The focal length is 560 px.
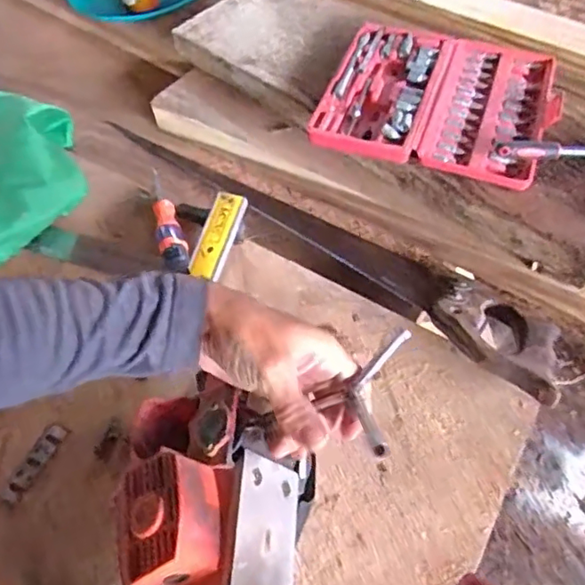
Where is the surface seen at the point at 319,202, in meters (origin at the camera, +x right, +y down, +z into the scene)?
(0.037, -0.123, 0.769)

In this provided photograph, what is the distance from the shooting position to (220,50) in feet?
2.697

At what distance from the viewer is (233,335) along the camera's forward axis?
0.372m

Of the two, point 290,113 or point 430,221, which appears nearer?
point 430,221

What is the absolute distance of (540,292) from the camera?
65.5 centimetres

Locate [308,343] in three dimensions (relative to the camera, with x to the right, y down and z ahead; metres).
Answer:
(0.011, 0.035, 0.389)

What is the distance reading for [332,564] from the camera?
0.486 metres

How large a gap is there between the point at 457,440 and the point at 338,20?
0.612 meters

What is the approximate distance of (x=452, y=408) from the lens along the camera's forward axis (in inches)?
21.58

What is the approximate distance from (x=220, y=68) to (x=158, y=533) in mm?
660

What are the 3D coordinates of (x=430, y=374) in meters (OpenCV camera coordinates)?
(0.139, 0.083, 0.568)

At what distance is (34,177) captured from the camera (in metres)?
0.670

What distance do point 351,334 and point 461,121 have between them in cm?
28.8

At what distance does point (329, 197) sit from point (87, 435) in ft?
1.375

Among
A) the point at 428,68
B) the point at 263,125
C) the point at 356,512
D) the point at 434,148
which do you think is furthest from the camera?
the point at 263,125

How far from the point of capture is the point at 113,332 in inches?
14.84

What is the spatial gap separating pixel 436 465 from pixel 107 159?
2.142ft

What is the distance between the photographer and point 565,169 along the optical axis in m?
0.637

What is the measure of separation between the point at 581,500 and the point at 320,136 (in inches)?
44.24

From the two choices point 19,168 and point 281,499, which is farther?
point 19,168

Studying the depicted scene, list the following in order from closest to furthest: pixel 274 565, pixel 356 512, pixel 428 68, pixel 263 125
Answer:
pixel 274 565 → pixel 356 512 → pixel 428 68 → pixel 263 125

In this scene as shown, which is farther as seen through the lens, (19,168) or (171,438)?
(19,168)

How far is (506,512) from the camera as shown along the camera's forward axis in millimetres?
1331
